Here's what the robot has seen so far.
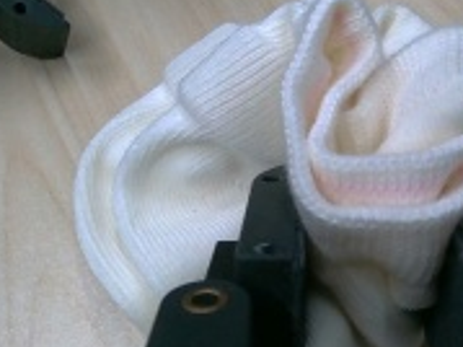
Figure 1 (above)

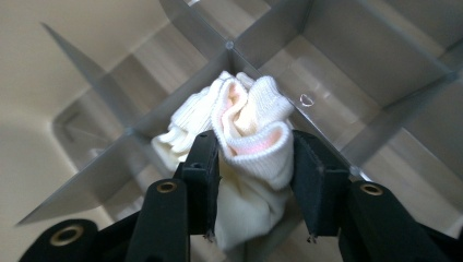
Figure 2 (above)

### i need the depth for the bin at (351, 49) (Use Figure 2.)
About 135 mm

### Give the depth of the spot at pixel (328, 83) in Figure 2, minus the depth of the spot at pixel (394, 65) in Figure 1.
71 mm

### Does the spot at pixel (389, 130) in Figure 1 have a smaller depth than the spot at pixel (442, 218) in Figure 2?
Yes

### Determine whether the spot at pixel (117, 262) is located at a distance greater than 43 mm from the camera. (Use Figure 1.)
Yes

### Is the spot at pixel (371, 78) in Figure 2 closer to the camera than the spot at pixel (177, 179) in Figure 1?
No

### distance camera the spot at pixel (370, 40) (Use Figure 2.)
About 120 mm

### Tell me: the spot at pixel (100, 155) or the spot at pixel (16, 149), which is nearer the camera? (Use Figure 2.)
The spot at pixel (100, 155)

